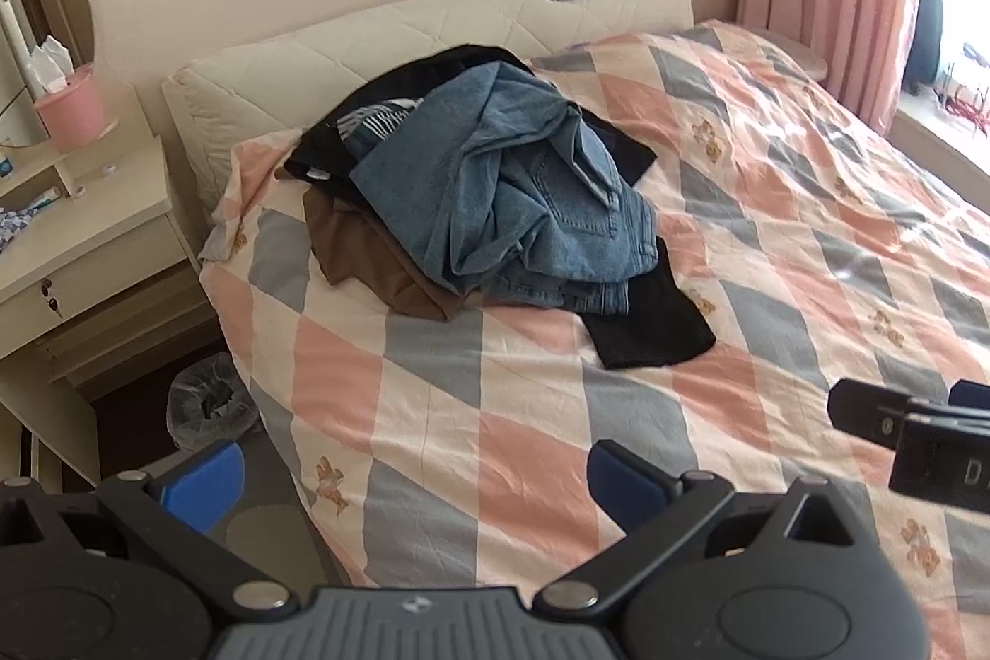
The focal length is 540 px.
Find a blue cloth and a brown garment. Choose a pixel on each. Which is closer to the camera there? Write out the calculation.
Blue cloth: pixel (495, 186), depth ~ 62.8 cm
Brown garment: pixel (353, 243), depth ~ 72.4 cm
Depths: 62.8 < 72.4
Closer to the camera: blue cloth
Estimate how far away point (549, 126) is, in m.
0.613
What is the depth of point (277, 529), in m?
1.106
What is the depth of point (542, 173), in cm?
64.2
